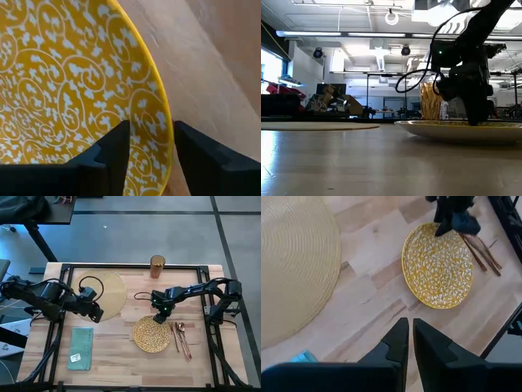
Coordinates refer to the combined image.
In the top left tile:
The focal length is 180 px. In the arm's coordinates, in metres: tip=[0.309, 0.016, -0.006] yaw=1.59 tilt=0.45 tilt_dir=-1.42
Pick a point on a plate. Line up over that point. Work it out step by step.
Plate: at (61, 81)
Going straight down, the gripper lands at: (154, 128)
Error right in the image: about -0.067 m
Error up in the image: about 0.023 m
Image right, in the arm's axes = (cos(yaw), sin(yaw)) = (cos(1.59), sin(1.59)) = (-0.019, 1.000)
Image up, in the arm's axes = (-sin(yaw), cos(yaw)) = (-1.000, -0.019)
Move = error right * image right + error up * image up = -0.067 * (-0.019, 1.000) + 0.023 * (-1.000, -0.019) = (-0.022, -0.067) m
Goal = tip + move = (0.309, 0.016) + (-0.022, -0.067) = (0.287, -0.051) m
Length of the move = sqrt((-0.022)^2 + (-0.067)^2) = 0.071 m
Lined up before moving (within 0.02 m)? 0.071 >= 0.02, so no
